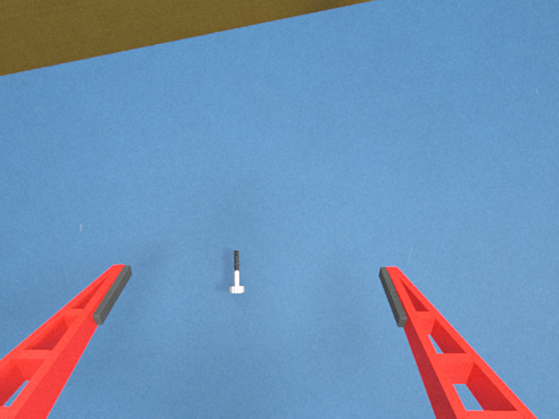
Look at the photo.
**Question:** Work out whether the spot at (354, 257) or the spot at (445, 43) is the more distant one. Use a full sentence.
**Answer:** Of the spot at (354, 257) and the spot at (445, 43), the camera is farther from the spot at (445, 43).

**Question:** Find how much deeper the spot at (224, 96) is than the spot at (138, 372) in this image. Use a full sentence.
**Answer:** From the viewpoint, the spot at (224, 96) is farther than the spot at (138, 372) by approximately 1.4 in.

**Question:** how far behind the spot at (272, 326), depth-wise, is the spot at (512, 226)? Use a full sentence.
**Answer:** The camera's distance to the spot at (512, 226) is greater than its distance to the spot at (272, 326) by 1.6 in.

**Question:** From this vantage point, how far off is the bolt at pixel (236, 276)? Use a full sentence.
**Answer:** The depth of the bolt at pixel (236, 276) is 8.1 in.

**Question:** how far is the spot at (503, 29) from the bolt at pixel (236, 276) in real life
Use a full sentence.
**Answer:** The vector from the bolt at pixel (236, 276) to the spot at (503, 29) has a length of 11.1 in.

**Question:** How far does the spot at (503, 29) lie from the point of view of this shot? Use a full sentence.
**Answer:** The range from the camera to the spot at (503, 29) is 10.9 in.

